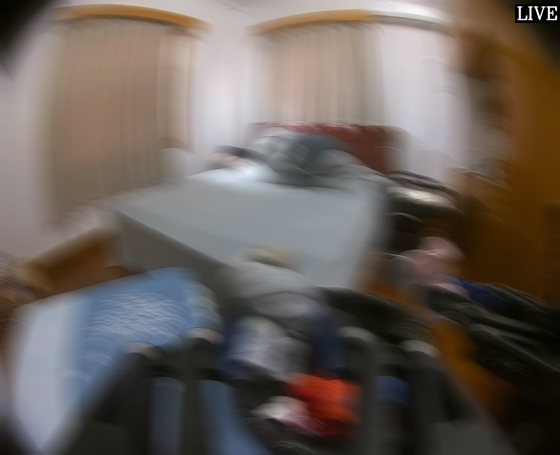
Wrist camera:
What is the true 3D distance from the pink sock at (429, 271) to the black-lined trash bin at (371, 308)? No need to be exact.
About 288 mm.

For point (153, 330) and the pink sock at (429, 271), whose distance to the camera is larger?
Point (153, 330).

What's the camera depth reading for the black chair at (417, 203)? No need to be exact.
About 1273 mm.

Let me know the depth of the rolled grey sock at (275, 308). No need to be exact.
About 90 mm.

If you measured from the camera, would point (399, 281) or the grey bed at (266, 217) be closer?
The grey bed at (266, 217).

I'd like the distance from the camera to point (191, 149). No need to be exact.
About 2364 mm.

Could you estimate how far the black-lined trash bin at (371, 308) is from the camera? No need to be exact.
About 385 mm.

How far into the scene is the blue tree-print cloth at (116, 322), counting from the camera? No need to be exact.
About 323 mm.

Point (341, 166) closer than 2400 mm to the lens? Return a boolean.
True

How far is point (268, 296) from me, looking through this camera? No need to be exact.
About 90 mm.

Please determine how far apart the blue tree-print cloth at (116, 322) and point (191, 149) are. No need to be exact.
About 2531 mm.

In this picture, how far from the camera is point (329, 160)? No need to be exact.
About 1398 mm.

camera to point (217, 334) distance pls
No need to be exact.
About 80 mm.

